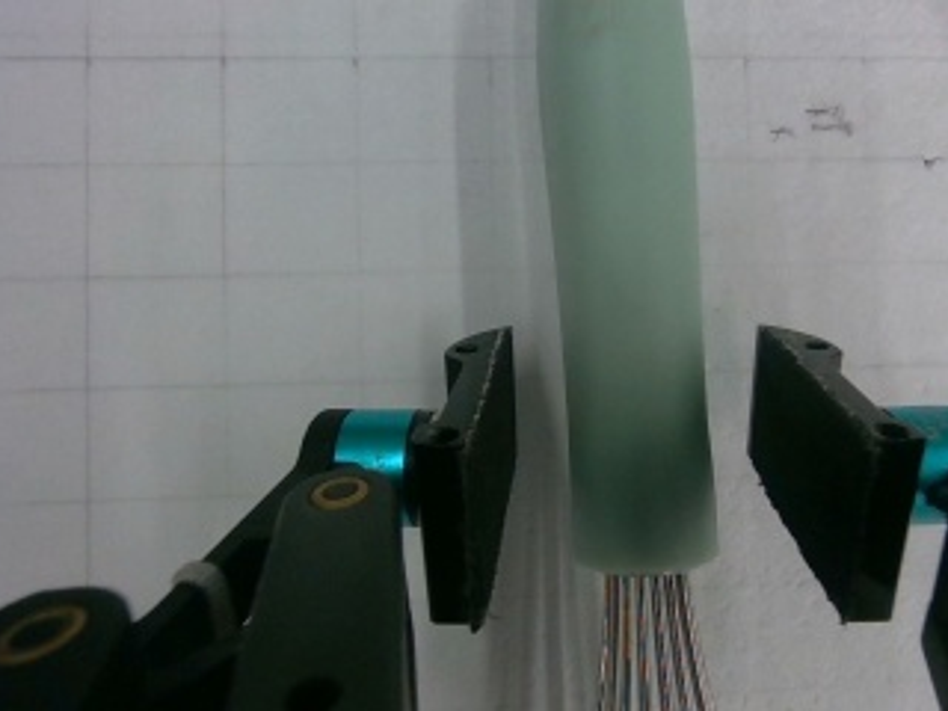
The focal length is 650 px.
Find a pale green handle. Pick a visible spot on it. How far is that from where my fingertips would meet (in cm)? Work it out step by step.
Where the fingertips would meet: at (619, 392), depth ≈ 11.2 cm
Pale green handle: at (614, 63), depth ≈ 9.4 cm
Forward = object depth - fingertip depth = 9.4 - 11.2 = -1.8 cm
Right of the fingertips ≈ -0.2 cm
Down from the fingertips ≈ -4.9 cm
Distance = sqrt(forward^2 + right^2 + down^2) = sqrt((-1.8)^2 + (-0.2)^2 + (-4.9)^2) = 5.2 cm
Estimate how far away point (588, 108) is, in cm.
9.5
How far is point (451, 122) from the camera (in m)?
0.116
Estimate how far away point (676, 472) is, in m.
0.091
